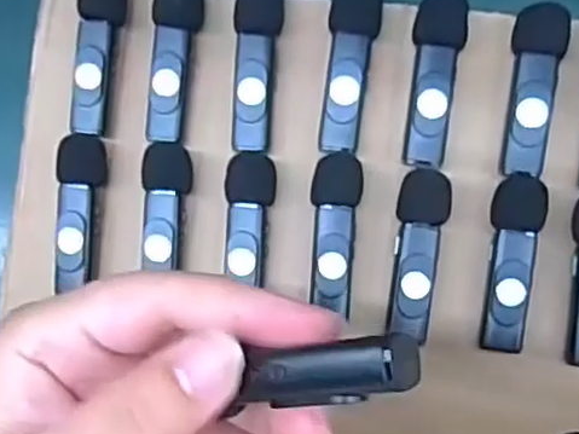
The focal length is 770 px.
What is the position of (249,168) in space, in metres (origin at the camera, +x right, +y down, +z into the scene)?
(-0.016, -0.018, 0.302)

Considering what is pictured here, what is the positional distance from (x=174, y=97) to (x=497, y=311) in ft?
0.487

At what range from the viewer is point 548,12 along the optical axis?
29.6 centimetres

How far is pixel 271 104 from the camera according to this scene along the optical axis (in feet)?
1.027

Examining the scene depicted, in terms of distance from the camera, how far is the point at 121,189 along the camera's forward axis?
0.320m

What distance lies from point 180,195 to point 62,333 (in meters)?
0.127

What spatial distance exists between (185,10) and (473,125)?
0.121m

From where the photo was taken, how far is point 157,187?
0.306 m

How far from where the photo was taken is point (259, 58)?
0.306m

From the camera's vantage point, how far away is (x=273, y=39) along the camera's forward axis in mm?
308

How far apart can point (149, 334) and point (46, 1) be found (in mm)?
199

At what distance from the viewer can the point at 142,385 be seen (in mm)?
164

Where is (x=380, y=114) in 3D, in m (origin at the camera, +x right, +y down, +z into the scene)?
(0.036, -0.040, 0.315)

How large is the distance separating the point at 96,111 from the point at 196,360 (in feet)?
0.568

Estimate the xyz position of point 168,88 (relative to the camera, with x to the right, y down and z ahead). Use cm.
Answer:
(-4.8, -4.9, 30.7)

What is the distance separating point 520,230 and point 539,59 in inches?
2.49

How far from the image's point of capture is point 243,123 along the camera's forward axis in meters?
0.304

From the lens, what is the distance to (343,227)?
0.968 ft
